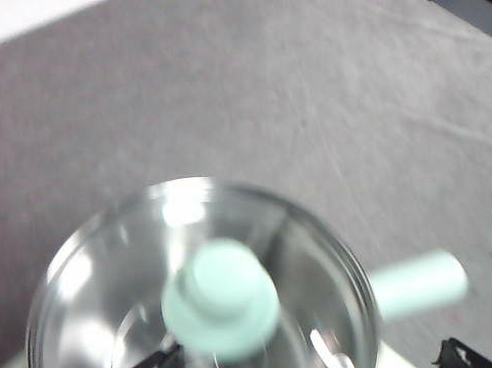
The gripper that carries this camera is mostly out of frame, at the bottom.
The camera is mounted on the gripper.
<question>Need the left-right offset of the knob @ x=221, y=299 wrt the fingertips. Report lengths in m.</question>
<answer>0.037 metres to the left</answer>
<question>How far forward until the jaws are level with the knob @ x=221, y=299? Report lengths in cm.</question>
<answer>5.8 centimetres</answer>
